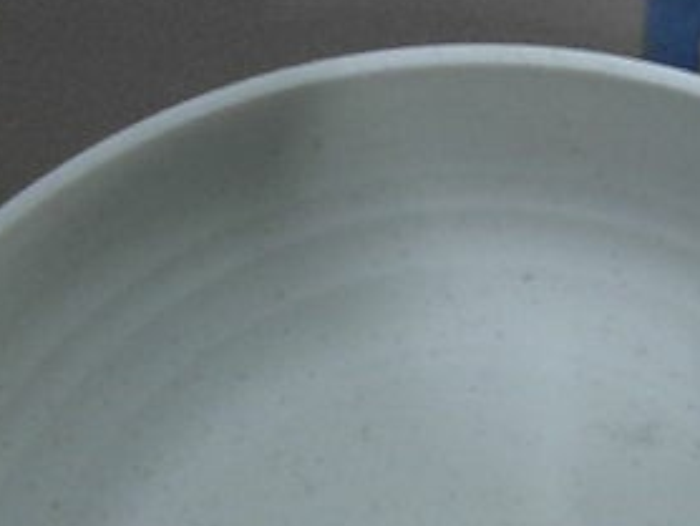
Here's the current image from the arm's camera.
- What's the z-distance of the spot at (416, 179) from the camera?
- About 6.8 inches.
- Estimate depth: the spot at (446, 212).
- About 6.9 inches.
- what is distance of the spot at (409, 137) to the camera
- About 6.6 inches.
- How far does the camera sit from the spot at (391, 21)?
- About 7.3 inches.
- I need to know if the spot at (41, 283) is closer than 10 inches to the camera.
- Yes.
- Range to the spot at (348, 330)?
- About 7.0 inches.
